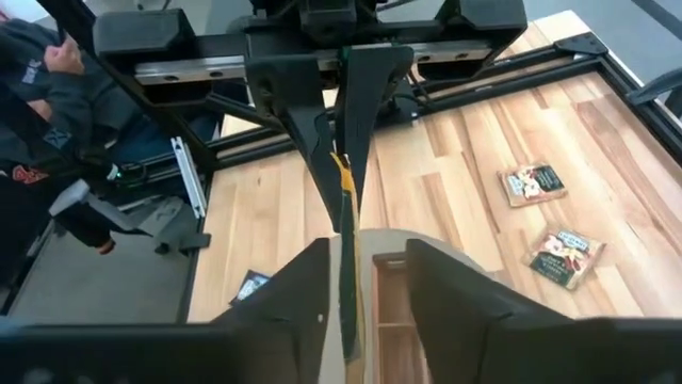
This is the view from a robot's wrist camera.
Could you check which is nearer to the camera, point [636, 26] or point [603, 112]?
Point [603, 112].
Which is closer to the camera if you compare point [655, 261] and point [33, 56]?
Point [655, 261].
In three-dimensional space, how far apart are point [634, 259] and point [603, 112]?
Approximately 0.243 metres.
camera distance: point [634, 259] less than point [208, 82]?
No.
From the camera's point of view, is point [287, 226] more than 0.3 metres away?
Yes.
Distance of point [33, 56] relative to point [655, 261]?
Approximately 1.583 metres.
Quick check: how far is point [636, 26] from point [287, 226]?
Approximately 2.196 metres.
